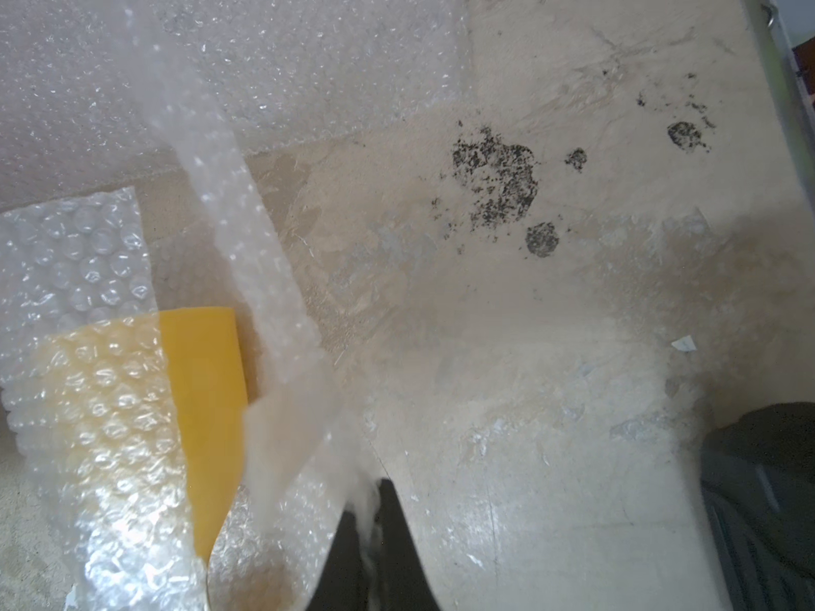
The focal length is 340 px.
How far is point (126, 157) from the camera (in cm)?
23.3
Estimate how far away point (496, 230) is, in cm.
20.2
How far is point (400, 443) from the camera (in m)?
0.199
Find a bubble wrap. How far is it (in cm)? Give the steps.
Pixel: (57, 266)
Opposite edges: (10, 427), (171, 398)
Apparent size = sqrt((171 - 10)**2 + (427 - 398)**2) = 164 px
Real size ~ 6.8 cm
Distance = focal length * real size / apparent size = 340 * 6.8 / 164 = 14.1 cm
